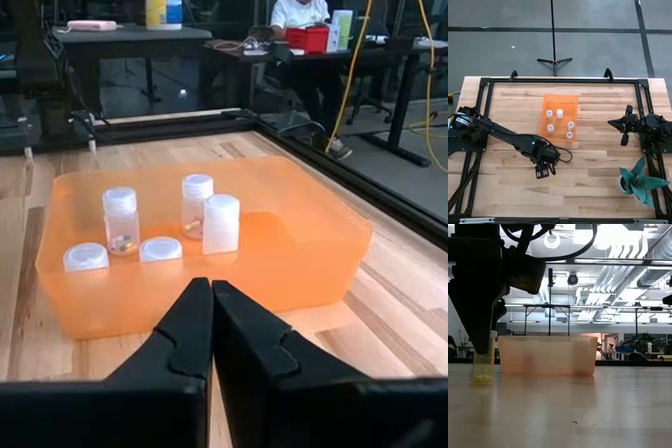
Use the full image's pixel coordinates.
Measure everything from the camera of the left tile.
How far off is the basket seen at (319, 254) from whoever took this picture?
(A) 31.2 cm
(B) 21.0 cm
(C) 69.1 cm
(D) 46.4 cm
A
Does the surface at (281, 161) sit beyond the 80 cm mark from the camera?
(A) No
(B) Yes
A
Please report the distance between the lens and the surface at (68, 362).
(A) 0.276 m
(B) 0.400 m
A
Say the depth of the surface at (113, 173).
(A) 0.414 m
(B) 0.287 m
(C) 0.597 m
A
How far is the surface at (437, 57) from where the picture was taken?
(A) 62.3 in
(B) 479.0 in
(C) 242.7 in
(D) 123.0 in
D
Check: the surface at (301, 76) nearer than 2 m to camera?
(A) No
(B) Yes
A
